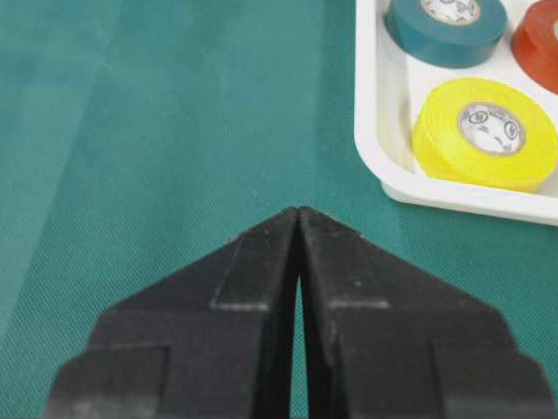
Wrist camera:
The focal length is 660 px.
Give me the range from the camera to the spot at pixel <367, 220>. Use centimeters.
29.5 centimeters
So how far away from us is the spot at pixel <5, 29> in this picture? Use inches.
14.9 inches
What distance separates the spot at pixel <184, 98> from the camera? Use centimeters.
34.8 centimeters
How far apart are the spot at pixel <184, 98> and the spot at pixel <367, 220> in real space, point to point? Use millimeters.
123 millimeters
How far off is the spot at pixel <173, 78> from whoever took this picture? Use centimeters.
35.7 centimeters
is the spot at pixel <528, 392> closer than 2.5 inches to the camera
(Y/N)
Y
